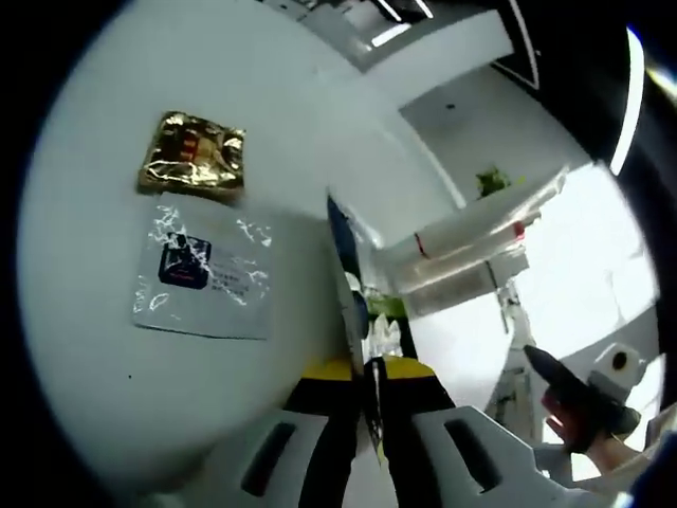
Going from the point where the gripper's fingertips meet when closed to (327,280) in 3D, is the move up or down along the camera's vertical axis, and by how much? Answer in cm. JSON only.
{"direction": "up", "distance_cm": 3.8}

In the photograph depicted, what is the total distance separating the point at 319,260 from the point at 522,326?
2158 millimetres

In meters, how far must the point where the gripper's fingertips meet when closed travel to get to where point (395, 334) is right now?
0.039

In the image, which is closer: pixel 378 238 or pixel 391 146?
pixel 378 238

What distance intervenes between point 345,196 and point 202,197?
0.129 m

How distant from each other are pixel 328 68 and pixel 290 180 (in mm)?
459

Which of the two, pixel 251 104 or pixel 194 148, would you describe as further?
pixel 251 104

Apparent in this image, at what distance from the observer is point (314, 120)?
0.702 ft

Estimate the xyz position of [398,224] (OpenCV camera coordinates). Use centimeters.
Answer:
(4.5, -4.3, 26.6)

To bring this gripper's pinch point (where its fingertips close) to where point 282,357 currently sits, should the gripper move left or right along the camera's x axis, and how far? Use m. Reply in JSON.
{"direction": "left", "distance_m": 0.034}

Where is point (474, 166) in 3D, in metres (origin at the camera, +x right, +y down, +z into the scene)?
(1.361, -1.121, 2.269)

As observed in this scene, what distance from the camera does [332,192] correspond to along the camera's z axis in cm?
18.3

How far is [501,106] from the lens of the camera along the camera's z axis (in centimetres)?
195.5

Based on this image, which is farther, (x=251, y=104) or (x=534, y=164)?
(x=534, y=164)

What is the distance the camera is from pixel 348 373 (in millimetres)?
94

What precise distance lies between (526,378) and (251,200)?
2175 mm

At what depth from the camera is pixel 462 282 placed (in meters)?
0.180

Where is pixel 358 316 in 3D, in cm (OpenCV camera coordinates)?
(-0.1, 2.8, 10.9)

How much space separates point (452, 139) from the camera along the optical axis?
7.875ft

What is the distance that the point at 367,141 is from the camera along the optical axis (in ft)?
1.045

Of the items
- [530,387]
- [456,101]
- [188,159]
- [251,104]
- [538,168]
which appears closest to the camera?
[188,159]

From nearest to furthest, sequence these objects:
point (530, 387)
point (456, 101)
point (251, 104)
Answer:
point (251, 104)
point (530, 387)
point (456, 101)

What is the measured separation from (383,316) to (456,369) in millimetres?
175

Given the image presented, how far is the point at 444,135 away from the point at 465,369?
2.959m

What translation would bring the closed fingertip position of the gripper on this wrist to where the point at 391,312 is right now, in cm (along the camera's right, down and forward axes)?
(2.5, -1.2, 3.5)

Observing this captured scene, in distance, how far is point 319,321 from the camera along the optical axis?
4.74 inches

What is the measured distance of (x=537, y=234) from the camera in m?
1.786
